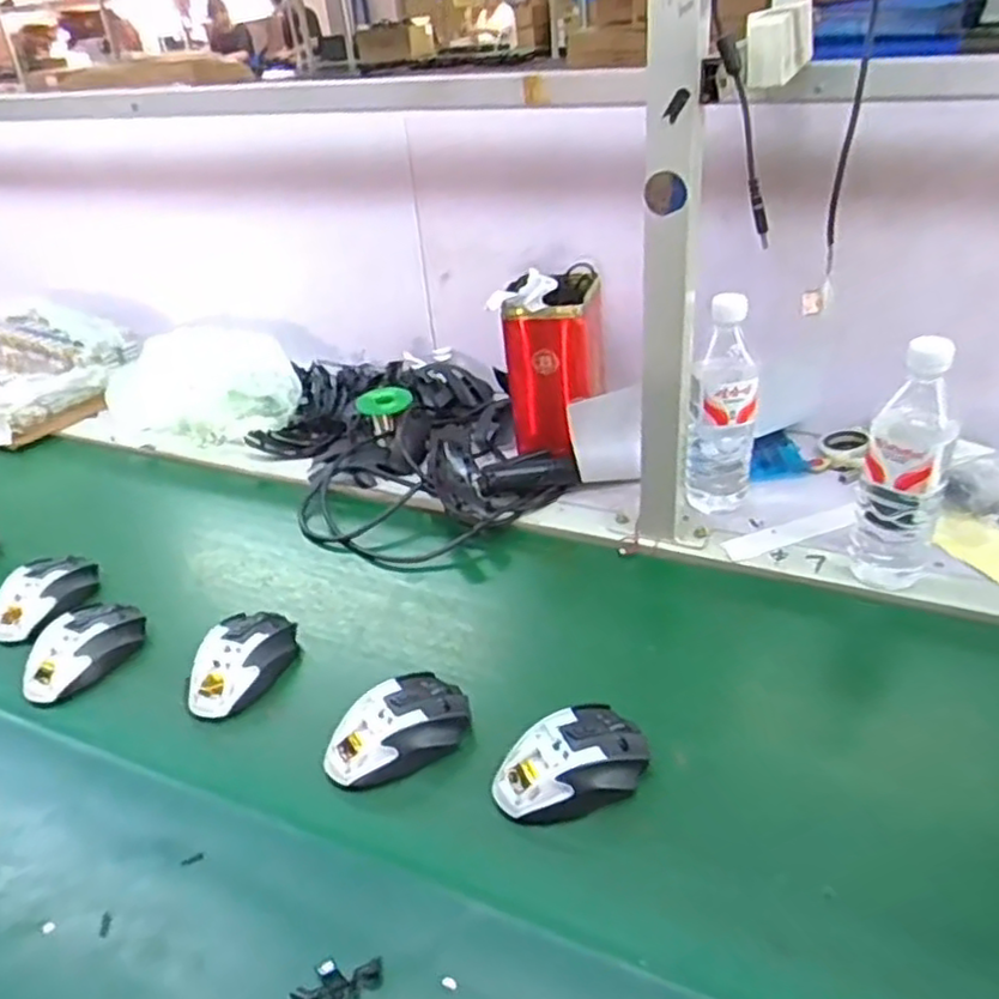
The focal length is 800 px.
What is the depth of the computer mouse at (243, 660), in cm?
70.9
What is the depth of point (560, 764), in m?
0.569
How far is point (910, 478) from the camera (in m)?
0.668
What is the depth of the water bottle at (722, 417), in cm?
82.9
